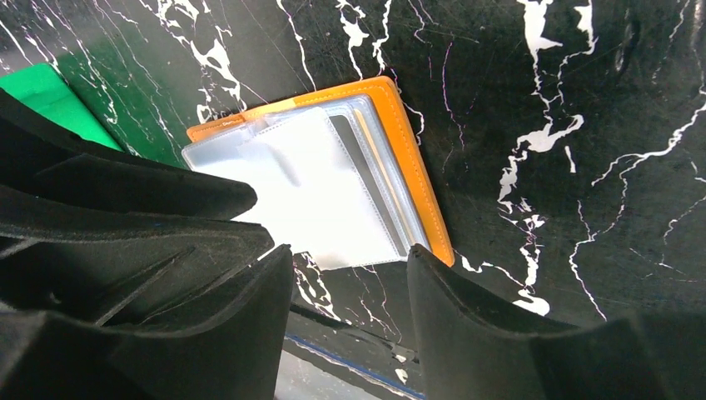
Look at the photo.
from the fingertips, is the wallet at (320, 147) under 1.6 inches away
No
